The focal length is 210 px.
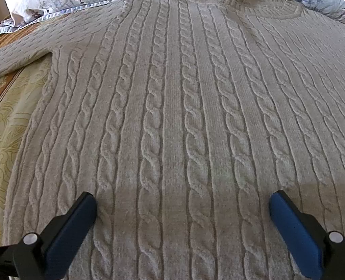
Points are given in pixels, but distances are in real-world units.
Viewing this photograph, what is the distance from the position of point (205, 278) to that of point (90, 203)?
71 millimetres

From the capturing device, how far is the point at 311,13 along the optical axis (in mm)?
254

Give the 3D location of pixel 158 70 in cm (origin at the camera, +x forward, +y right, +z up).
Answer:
(17.1, -1.3, 6.0)

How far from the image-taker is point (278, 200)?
0.309 feet

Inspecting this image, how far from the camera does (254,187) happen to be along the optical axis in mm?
109

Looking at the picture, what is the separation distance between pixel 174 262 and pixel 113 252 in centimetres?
3.2

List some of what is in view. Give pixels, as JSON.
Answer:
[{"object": "beige cable-knit sweater", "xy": [185, 120]}]

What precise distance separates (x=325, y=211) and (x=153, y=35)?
22.4cm

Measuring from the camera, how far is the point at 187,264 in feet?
0.294

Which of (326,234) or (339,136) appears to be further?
(339,136)

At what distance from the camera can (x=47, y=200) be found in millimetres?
109

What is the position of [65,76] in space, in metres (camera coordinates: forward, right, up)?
(0.169, -0.101, 0.058)

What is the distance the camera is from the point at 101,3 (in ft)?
1.016

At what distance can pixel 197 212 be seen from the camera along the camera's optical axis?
0.341 ft

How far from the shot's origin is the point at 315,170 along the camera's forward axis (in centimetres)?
10.9

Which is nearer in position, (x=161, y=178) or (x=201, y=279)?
(x=201, y=279)

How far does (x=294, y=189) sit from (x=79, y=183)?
5.08 inches

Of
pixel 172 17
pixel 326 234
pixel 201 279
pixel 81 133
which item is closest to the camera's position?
pixel 326 234
